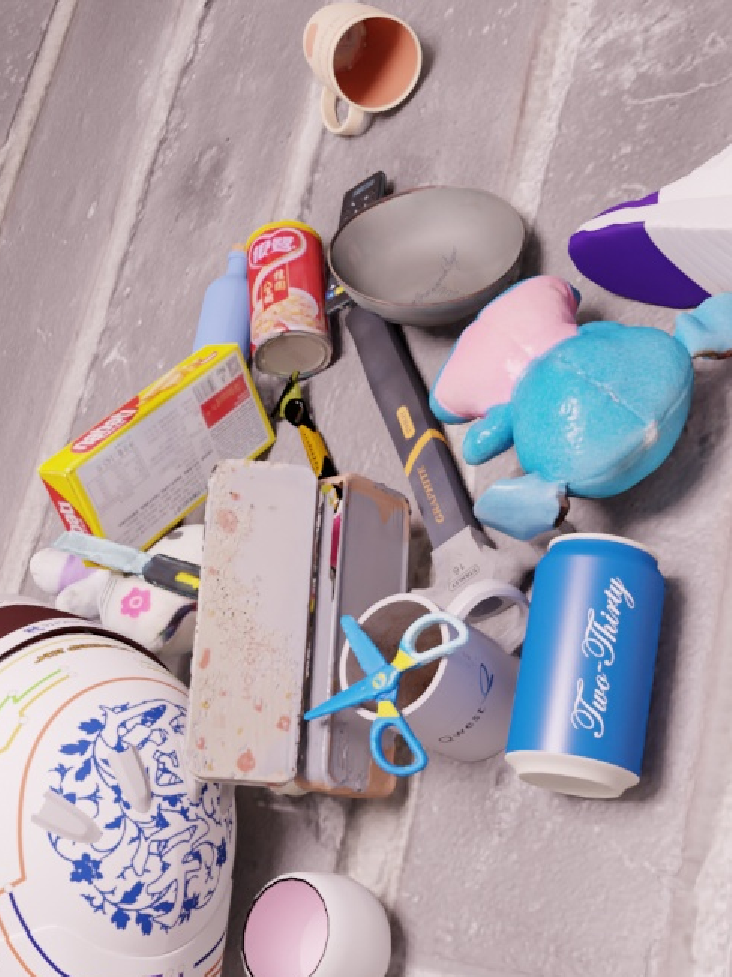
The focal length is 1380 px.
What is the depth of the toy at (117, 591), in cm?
110.8
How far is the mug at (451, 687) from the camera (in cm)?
88.1
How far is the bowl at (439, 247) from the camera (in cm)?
104.6
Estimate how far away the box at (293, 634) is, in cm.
91.2
